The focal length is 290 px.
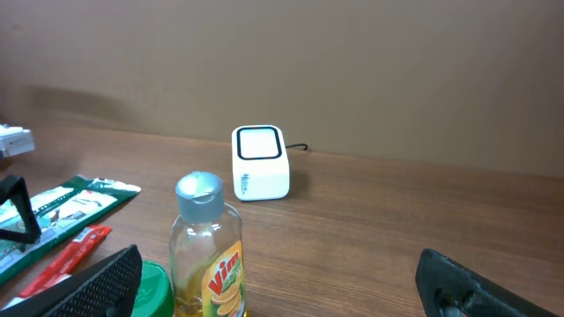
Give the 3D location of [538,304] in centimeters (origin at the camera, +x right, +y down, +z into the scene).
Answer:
(27.1, 15.3, 29.7)

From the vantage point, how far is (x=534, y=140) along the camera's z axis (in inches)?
20.68

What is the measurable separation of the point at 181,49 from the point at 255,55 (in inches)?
6.64

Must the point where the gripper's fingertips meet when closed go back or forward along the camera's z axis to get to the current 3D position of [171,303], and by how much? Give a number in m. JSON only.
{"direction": "forward", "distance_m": 0.118}

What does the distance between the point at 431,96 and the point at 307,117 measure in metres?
0.243

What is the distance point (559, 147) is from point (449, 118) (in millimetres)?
196

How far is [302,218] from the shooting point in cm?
42.4

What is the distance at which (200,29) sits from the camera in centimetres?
59.3

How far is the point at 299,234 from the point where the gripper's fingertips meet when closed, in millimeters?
306

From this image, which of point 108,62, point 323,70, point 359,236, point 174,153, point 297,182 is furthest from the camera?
point 108,62

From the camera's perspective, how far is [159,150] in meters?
0.647

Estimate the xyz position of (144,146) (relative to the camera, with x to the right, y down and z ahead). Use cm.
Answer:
(-31.5, -2.6, 66.8)

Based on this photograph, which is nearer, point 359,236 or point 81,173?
point 359,236

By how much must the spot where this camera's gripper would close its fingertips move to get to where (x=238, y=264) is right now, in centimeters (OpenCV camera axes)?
(-3.2, 4.8, 12.7)

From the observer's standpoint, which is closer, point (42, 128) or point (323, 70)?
point (323, 70)

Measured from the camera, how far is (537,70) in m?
0.479

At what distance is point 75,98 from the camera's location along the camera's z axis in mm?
758

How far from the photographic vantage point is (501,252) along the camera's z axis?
36.3 centimetres

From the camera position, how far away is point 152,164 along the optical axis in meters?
0.583

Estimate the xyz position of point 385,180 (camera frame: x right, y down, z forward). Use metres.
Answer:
(0.196, 0.043, 0.527)

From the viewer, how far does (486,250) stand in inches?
14.41

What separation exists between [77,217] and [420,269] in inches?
17.68

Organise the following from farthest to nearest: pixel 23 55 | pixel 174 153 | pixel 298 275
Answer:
1. pixel 23 55
2. pixel 174 153
3. pixel 298 275

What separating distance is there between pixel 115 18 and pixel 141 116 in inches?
8.94

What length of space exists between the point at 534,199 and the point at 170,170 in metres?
0.647

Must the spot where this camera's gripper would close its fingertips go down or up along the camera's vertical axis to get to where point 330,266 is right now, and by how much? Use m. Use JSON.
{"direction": "down", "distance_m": 0.095}

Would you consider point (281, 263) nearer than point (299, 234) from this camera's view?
Yes
